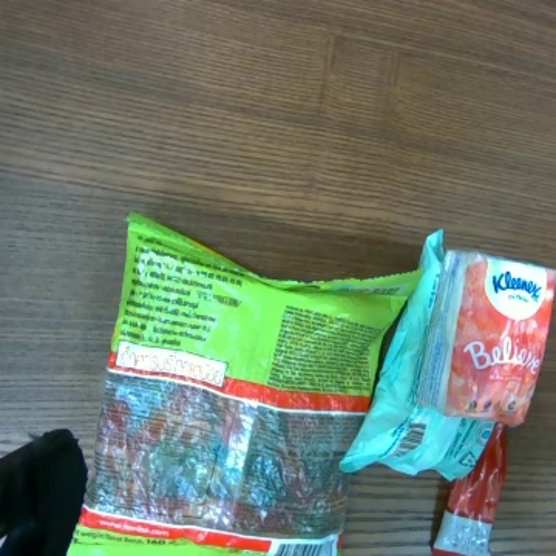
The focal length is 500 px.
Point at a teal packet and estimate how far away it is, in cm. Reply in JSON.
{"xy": [413, 439], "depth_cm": 24.7}
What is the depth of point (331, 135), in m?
0.27
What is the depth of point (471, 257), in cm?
21.9
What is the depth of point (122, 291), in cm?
22.3
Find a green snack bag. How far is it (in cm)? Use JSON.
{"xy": [244, 354], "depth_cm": 23.0}
